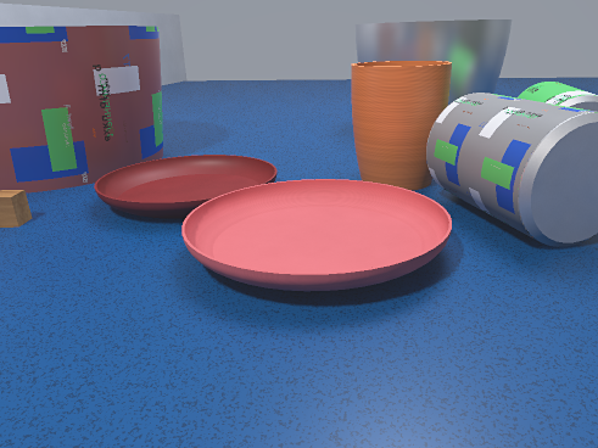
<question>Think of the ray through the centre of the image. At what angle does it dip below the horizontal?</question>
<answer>Approximately 21 deg.</answer>
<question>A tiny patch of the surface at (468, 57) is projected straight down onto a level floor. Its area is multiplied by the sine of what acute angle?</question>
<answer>Approximately 8 deg.</answer>
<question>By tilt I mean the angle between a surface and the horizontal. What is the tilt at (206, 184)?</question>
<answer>Approximately 0 deg.</answer>
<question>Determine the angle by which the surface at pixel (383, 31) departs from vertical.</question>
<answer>Approximately 3 deg.</answer>
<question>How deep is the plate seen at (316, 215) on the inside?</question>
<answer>Approximately 1.5 centimetres.</answer>
